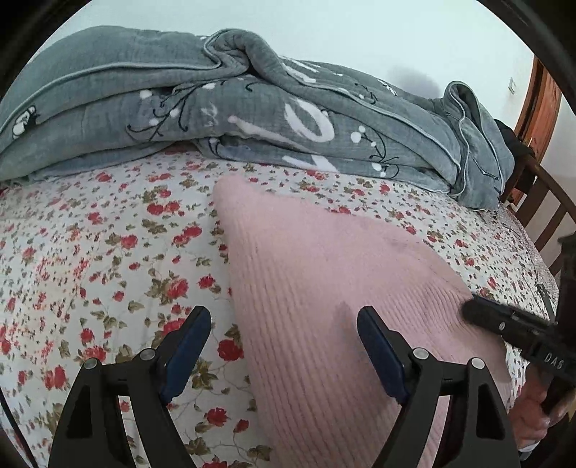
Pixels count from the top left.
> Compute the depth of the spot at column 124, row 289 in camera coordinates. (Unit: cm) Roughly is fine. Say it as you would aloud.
Fifteen centimetres
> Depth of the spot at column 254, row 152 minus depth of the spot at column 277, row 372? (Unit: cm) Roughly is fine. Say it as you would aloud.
Twenty-three centimetres
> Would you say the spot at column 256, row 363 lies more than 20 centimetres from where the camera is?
No
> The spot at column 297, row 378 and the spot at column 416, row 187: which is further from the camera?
The spot at column 416, row 187
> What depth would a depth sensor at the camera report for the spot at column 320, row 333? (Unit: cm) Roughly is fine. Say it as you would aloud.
Twelve centimetres
